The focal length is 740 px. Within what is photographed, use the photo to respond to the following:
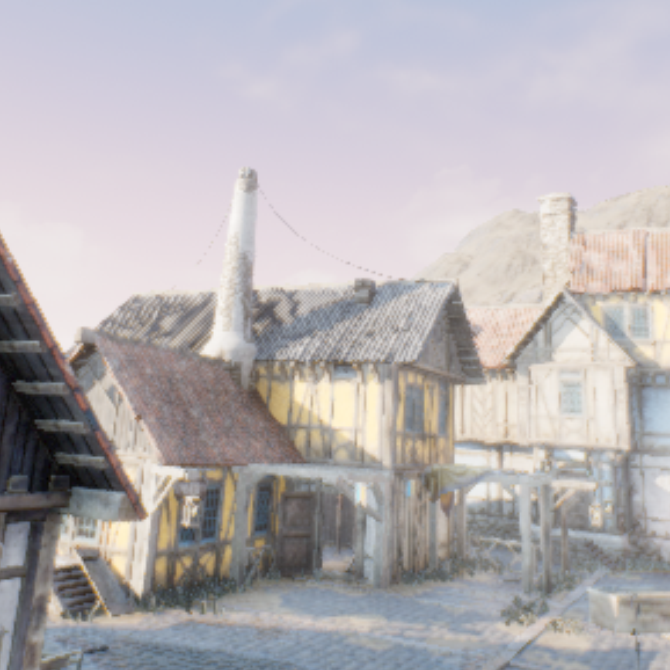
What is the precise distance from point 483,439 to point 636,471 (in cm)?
600

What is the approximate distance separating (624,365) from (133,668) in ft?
72.4

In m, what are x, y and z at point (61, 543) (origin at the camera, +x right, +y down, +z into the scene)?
(-6.43, 4.71, 18.15)

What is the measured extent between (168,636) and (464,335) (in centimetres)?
1454

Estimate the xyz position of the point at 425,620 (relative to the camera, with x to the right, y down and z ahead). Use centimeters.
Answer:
(195, 612, 1788)

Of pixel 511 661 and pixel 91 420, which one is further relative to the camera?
pixel 511 661

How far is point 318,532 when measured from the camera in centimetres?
2238

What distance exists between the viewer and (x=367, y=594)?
20174 mm

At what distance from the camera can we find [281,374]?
23382 millimetres

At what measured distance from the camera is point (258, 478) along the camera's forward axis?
788 inches

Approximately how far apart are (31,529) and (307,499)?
15534 millimetres

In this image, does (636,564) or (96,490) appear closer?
(96,490)

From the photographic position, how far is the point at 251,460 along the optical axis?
66.4ft

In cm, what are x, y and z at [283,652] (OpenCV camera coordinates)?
(-96, 554, 1448)

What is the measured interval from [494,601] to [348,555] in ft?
22.6

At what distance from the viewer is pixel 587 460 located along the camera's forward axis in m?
29.0

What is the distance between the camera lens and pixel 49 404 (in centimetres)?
656

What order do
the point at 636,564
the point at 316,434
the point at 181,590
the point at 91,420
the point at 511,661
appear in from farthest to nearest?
the point at 636,564
the point at 316,434
the point at 181,590
the point at 511,661
the point at 91,420

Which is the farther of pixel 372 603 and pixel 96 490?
pixel 372 603

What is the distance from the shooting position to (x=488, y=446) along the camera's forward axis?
33225 millimetres

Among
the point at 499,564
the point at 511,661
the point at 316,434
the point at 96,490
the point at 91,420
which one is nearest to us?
the point at 91,420

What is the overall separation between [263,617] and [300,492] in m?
5.46

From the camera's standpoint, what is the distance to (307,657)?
1431cm
